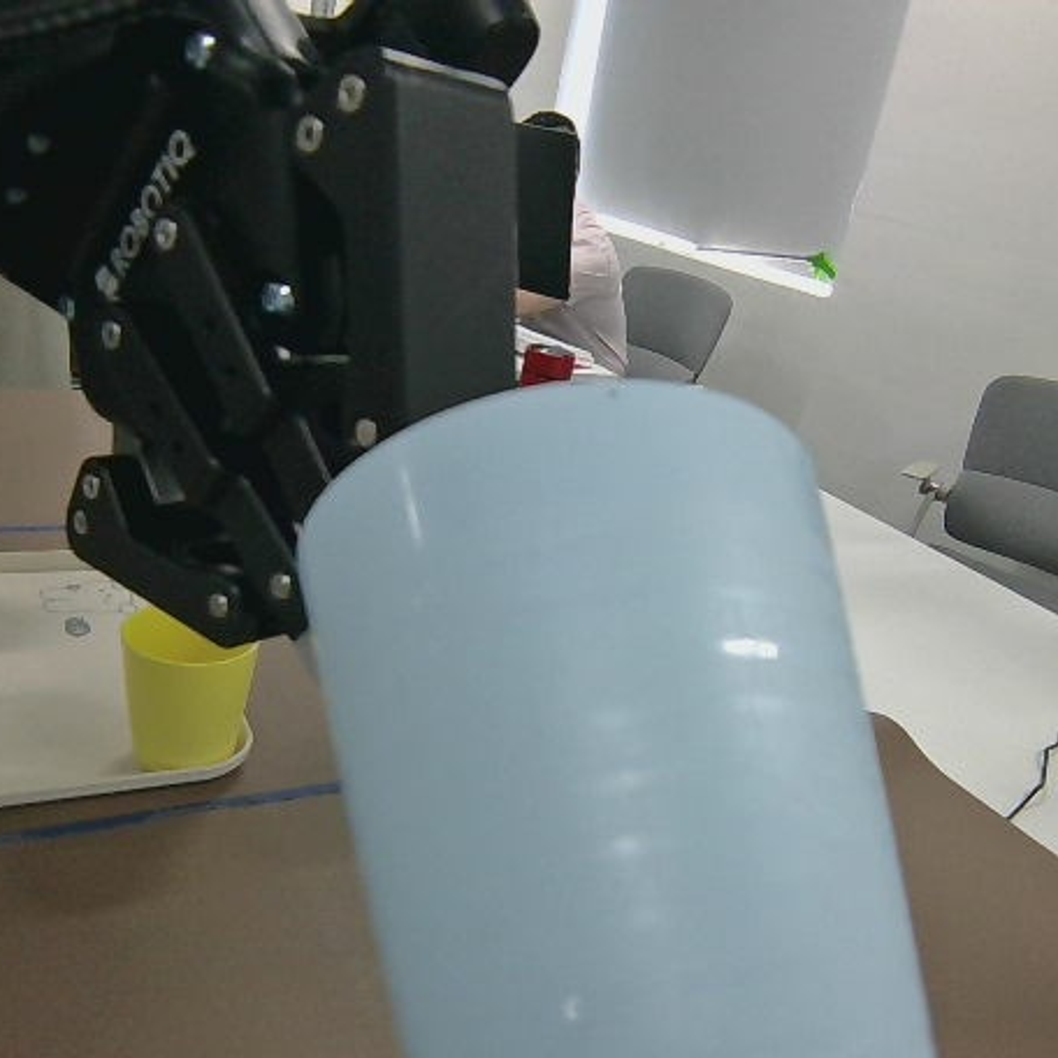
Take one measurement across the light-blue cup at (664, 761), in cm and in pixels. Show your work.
Physical size ~ 7.0 cm
Edges: (352, 829), (867, 718)
Size in the image = sqrt((867 - 352)**2 + (829 - 718)**2) = 527 px
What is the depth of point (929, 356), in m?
3.048
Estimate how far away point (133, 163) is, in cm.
21.4
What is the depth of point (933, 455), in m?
3.046
